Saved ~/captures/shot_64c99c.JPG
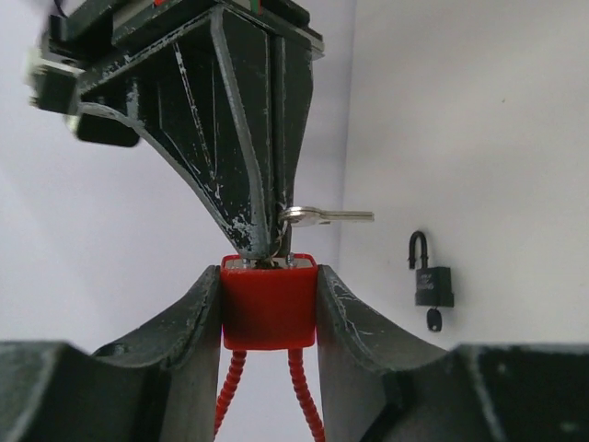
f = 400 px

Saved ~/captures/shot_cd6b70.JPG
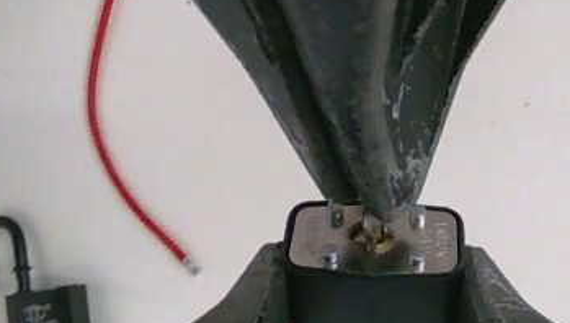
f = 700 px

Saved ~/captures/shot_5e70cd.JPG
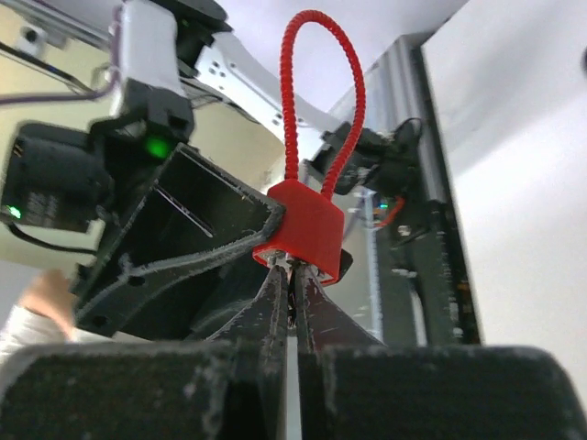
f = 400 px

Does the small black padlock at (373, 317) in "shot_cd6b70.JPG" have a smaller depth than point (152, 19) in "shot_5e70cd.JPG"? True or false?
true
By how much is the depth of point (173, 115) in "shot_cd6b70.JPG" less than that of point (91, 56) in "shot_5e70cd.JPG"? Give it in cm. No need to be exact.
30 cm
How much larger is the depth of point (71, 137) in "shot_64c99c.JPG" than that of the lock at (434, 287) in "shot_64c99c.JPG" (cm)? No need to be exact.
15 cm
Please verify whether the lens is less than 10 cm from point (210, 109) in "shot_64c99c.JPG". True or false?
false
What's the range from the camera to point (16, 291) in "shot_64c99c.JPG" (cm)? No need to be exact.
63 cm
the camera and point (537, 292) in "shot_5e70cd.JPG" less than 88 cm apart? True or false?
true
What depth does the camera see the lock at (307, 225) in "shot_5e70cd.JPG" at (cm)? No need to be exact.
14 cm
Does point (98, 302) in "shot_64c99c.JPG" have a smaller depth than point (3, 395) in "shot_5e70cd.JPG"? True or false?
false
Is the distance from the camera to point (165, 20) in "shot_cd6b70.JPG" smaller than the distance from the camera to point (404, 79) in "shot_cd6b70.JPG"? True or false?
false
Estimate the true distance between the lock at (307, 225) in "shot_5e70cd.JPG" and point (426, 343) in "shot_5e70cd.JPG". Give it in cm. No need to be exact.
38 cm
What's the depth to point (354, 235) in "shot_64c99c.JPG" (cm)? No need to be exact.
73 cm
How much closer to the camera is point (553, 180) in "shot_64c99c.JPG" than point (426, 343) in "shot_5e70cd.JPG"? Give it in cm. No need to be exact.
9 cm
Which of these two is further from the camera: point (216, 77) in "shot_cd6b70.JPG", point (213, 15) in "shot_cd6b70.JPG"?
point (216, 77) in "shot_cd6b70.JPG"
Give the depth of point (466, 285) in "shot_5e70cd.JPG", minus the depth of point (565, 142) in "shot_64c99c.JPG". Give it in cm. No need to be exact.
9 cm
